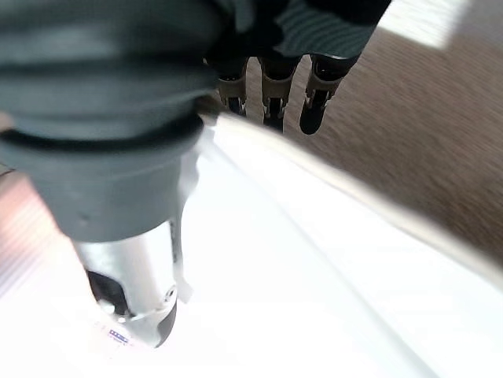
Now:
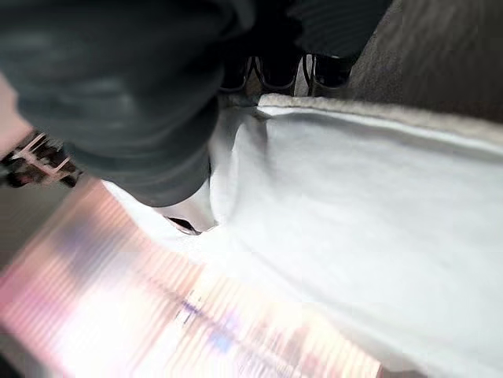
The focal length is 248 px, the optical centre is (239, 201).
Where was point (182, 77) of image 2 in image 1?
on the gripper
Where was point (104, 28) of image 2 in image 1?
on the gripper
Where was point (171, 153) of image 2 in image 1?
moved
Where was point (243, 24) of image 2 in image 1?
on the gripper
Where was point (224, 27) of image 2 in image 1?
on the gripper
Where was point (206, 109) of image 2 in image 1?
on the gripper
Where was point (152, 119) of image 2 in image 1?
on the gripper
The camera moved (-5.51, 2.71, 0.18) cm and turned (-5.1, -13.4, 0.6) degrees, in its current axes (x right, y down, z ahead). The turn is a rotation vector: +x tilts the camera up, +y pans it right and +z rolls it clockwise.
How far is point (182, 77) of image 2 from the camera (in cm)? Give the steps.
In image 1: it moves with the camera, so can't triangulate
Depth by eye ≈ 6.7 cm
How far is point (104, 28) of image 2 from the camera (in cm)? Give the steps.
In image 1: it moves with the camera, so can't triangulate
Depth by eye ≈ 5.0 cm
